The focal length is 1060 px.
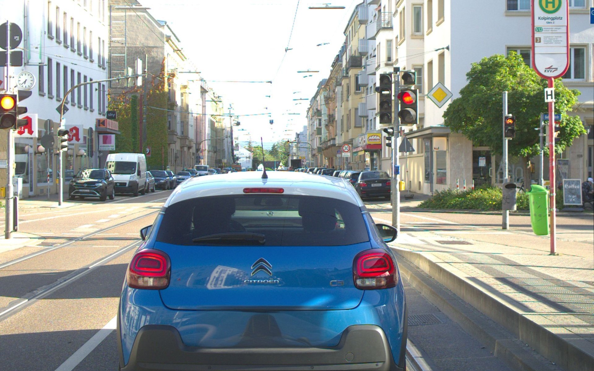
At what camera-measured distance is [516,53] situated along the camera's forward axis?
4820cm

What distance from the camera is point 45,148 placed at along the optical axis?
2093 inches

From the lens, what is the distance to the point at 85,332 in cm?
980

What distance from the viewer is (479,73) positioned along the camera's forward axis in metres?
40.6

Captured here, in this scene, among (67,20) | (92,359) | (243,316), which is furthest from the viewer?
(67,20)

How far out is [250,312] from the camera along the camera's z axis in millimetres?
5808

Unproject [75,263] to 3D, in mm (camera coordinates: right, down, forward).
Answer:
(-3520, 1299, 16977)

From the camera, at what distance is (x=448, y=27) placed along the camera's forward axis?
51335 mm

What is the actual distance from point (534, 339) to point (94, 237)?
650 inches

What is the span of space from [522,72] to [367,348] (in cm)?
3472

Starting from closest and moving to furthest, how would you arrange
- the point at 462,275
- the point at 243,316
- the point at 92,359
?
the point at 243,316 < the point at 92,359 < the point at 462,275

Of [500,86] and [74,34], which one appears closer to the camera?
[500,86]

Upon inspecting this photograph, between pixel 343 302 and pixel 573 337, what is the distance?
2.45 meters

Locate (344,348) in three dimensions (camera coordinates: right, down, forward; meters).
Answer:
(0.27, 0.91, 5.80)

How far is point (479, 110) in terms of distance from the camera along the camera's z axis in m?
39.8

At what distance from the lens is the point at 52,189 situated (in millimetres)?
54936

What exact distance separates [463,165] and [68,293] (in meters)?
36.8

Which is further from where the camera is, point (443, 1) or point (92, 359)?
point (443, 1)

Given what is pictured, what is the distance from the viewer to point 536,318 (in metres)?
8.46

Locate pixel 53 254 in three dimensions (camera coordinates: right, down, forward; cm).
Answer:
(-426, 128, 1872)

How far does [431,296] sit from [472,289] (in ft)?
4.89

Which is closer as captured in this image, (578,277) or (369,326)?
(369,326)

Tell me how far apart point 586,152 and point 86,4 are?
31638 millimetres
